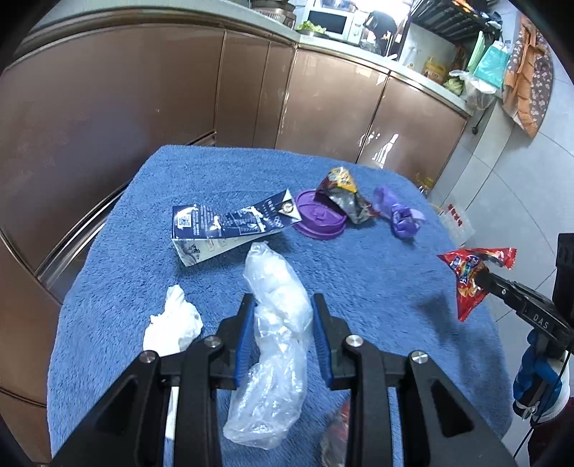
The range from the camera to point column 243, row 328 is 8 centimeters.
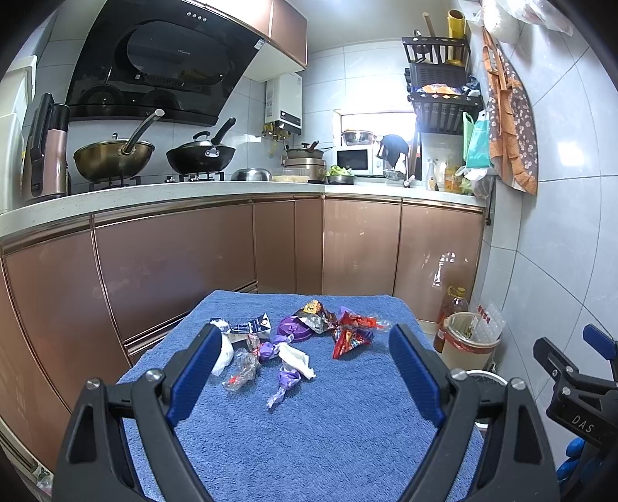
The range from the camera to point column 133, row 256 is 48 centimeters.
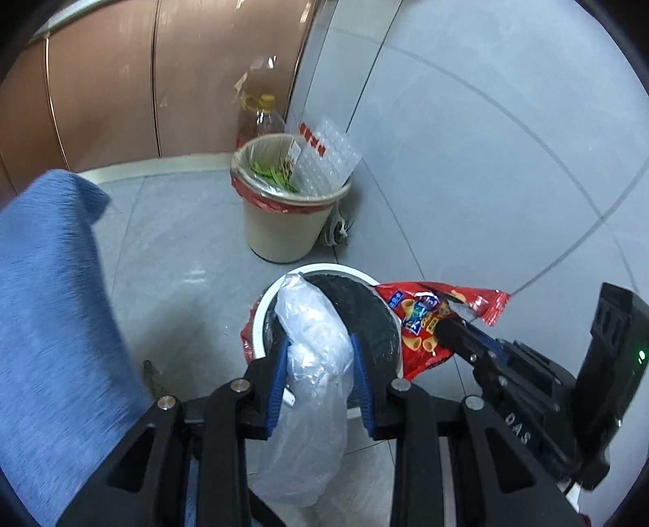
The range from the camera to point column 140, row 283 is 56 centimeters.
